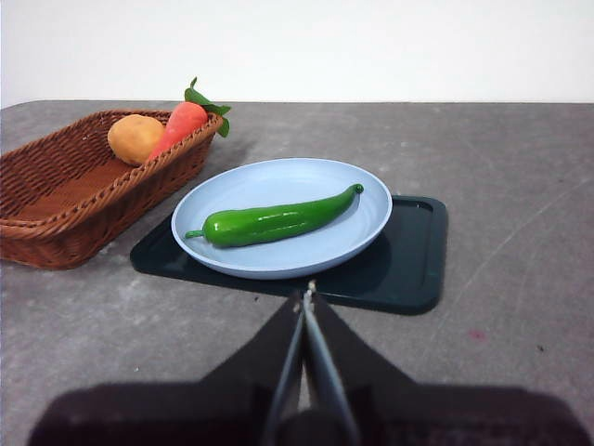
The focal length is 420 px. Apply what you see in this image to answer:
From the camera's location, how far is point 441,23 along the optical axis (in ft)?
2.081

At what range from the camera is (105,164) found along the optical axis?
53.9 cm

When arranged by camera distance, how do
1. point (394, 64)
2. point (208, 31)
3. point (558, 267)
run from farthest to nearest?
point (208, 31)
point (394, 64)
point (558, 267)

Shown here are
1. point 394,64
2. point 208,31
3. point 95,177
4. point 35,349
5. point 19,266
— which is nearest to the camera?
point 35,349

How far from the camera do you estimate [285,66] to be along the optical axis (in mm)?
732

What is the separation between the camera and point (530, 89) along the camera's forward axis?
2.135 ft

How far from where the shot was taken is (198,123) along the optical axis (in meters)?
0.492

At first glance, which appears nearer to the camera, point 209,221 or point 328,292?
point 328,292

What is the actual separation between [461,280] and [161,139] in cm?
34.9

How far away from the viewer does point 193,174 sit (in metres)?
0.505

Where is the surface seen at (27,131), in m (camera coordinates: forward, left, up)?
(0.727, 0.480, 0.156)

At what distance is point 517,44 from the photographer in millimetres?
622

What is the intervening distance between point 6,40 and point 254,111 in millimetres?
554

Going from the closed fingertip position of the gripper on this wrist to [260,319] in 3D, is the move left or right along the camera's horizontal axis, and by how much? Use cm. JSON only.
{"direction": "left", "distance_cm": 3.2}

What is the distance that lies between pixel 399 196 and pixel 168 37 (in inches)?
22.38

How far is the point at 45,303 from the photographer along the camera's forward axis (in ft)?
1.084

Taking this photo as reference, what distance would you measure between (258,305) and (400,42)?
0.526m

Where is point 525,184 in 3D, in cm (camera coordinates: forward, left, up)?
(43.8, -23.1, 3.9)

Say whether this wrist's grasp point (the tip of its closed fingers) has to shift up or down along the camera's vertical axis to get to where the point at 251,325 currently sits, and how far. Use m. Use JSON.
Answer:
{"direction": "down", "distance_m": 0.048}

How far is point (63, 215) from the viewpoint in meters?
0.321

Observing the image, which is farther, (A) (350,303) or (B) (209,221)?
(B) (209,221)

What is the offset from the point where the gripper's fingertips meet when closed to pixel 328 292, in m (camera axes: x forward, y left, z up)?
(0.180, -0.018, -0.027)

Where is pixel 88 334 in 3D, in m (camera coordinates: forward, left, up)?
(0.299, 0.153, -0.080)

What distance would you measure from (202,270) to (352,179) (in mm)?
180

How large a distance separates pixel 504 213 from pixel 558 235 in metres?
0.050

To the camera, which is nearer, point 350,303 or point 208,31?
point 350,303

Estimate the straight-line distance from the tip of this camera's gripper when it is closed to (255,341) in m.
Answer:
0.040
